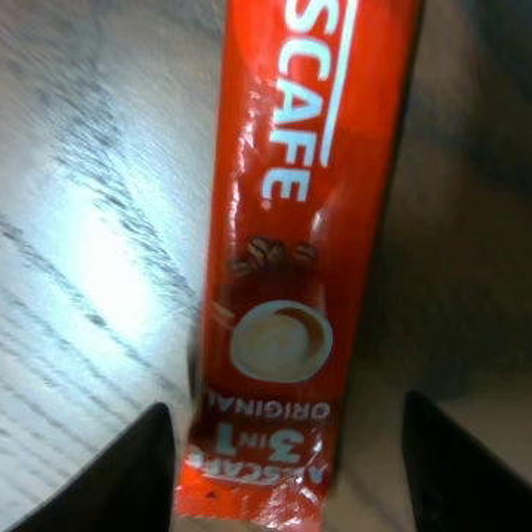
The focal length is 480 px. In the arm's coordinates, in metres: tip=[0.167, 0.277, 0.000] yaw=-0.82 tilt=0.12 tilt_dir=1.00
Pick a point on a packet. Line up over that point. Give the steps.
Packet: at (315, 64)
Going straight down, the gripper lands at: (275, 434)
Offset right in the image ≈ 0.007 m
Offset up in the image ≈ 0.069 m
Image right, in the arm's axes = (cos(yaw), sin(yaw)) = (cos(-0.82), sin(-0.82)) = (0.682, -0.731)
Image up, in the arm's axes = (-sin(yaw), cos(yaw)) = (0.731, 0.682)
Move = offset right · image right + offset up · image up = 0.007 · (0.682, -0.731) + 0.069 · (0.731, 0.682) = (0.055, 0.042) m
New position = tip + move = (0.167, 0.277) + (0.055, 0.042) = (0.222, 0.319) m
Length of the move = √(0.055² + 0.042²) = 0.069 m
Lined up already (within 0.02 m)? 0.069 ≥ 0.02, so no
